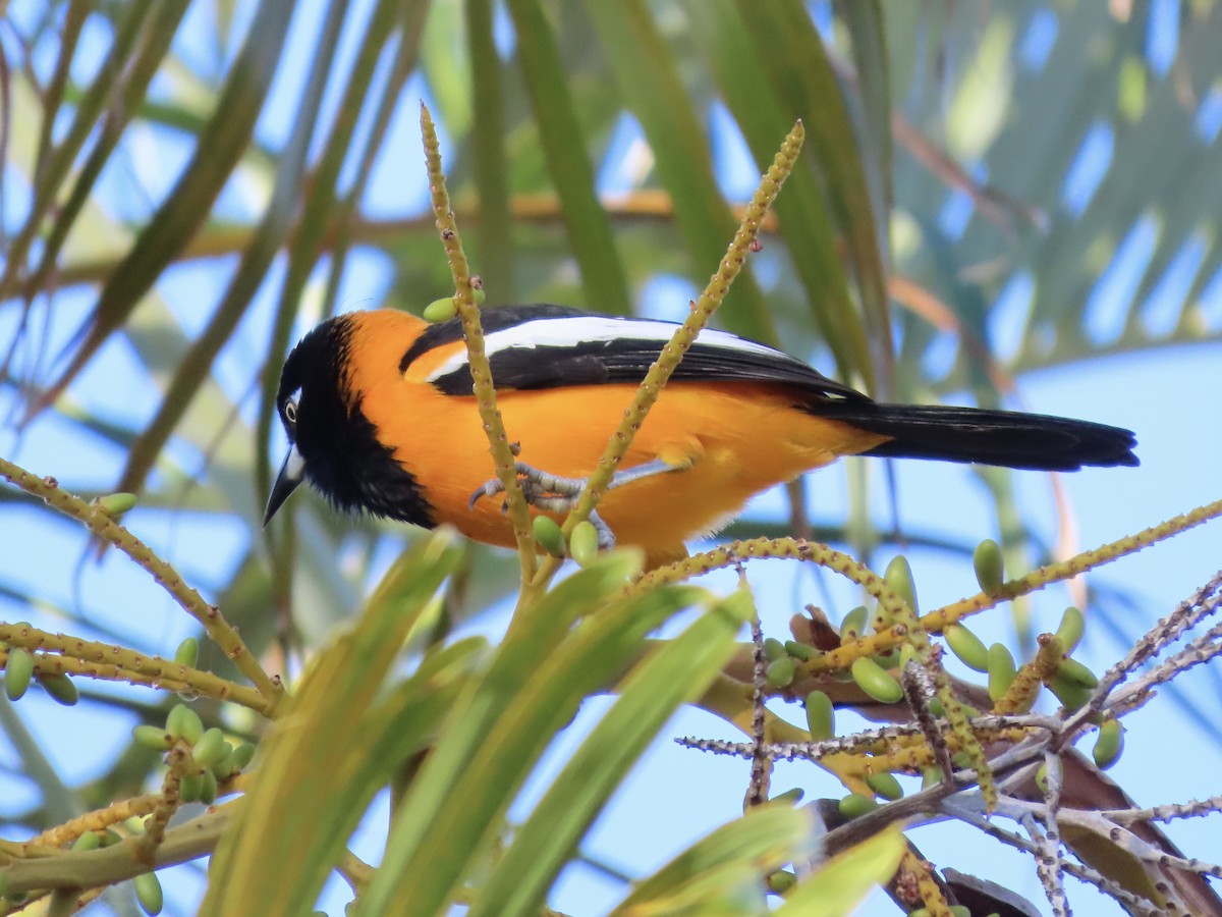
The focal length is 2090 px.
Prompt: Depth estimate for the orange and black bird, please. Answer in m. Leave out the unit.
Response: 0.503

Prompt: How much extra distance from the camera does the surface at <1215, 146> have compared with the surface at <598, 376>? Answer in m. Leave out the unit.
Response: 0.134

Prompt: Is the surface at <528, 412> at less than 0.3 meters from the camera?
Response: no

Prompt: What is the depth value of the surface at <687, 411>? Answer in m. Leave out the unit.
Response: 0.511

